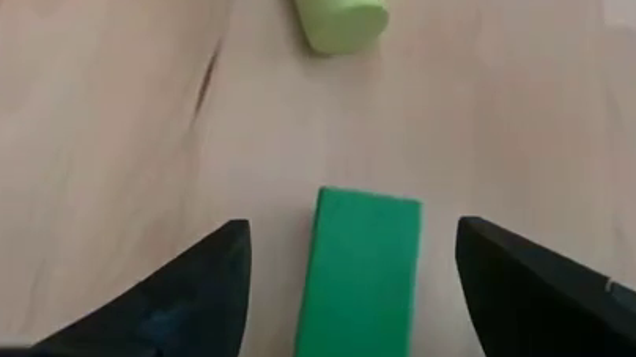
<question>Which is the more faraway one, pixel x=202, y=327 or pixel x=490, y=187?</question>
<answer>pixel x=490, y=187</answer>
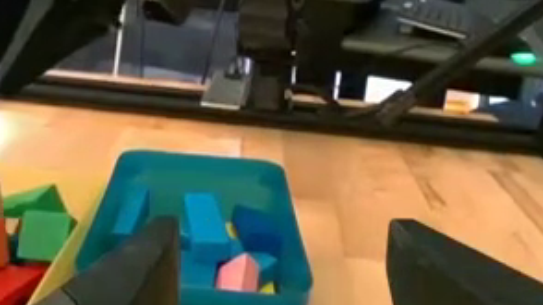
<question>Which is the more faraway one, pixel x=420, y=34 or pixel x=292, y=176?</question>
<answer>pixel x=420, y=34</answer>
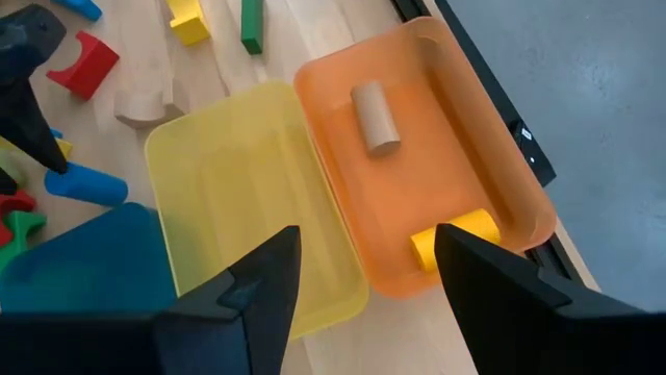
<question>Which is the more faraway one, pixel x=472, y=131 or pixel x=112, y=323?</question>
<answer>pixel x=472, y=131</answer>
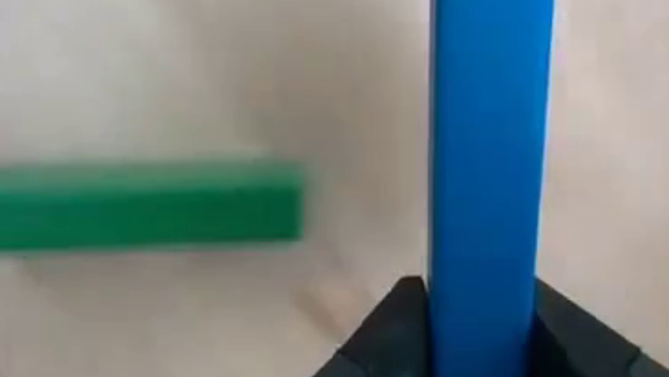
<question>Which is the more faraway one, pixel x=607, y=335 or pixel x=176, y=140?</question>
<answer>pixel x=176, y=140</answer>
